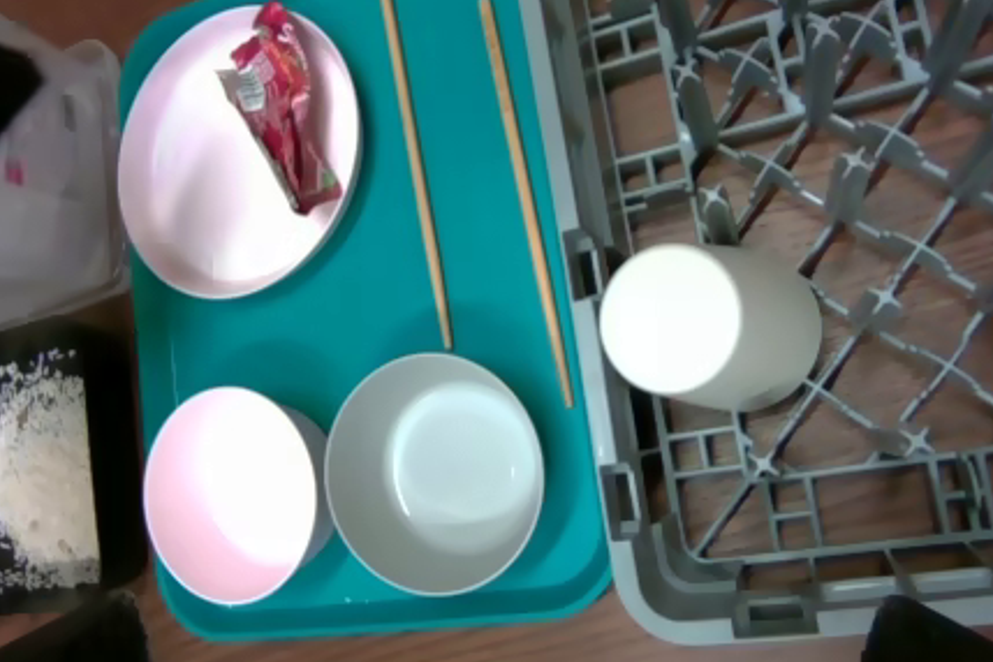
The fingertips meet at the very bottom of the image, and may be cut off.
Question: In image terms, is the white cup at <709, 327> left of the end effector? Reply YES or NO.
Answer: NO.

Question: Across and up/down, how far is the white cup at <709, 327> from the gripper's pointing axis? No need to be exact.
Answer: Right 0.07 m / down 0.03 m.

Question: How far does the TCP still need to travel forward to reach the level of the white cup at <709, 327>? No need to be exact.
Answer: 0.18 m.

